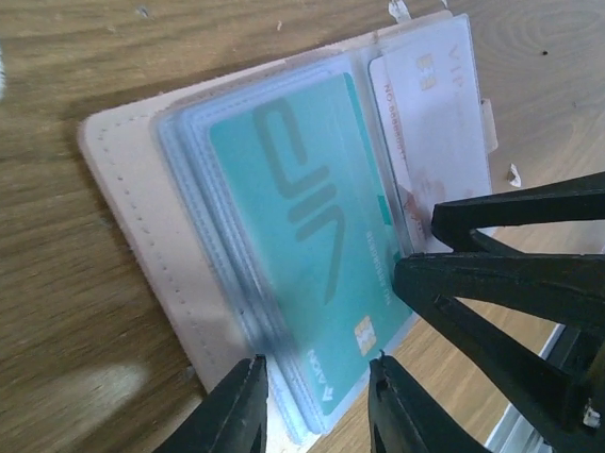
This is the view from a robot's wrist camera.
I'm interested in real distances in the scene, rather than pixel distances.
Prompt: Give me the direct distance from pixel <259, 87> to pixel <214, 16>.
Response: 22 millimeters.

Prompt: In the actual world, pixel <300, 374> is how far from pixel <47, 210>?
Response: 71 millimeters.

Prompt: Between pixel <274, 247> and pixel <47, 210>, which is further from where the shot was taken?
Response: Pixel <274, 247>.

